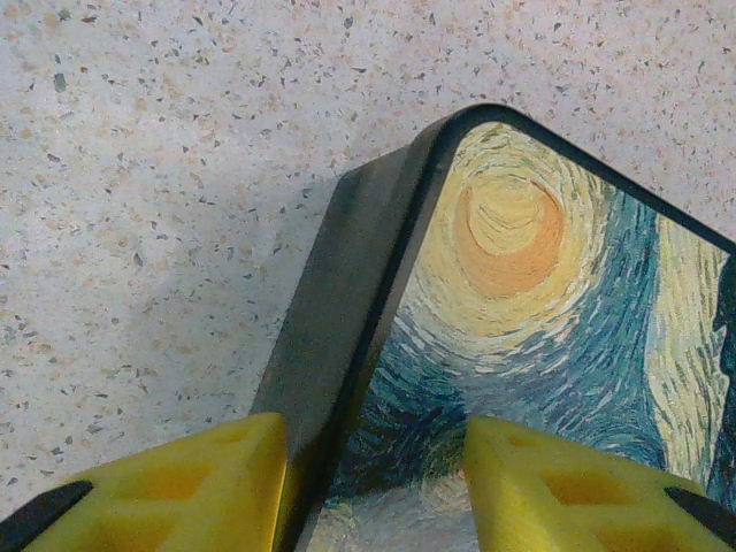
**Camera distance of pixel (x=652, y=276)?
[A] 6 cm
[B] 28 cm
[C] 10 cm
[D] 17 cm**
[C]

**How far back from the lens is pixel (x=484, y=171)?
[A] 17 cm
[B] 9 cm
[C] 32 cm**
[B]

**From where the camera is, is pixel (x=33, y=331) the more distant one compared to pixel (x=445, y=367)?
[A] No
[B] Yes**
[B]

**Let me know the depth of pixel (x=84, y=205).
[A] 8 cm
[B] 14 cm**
[B]

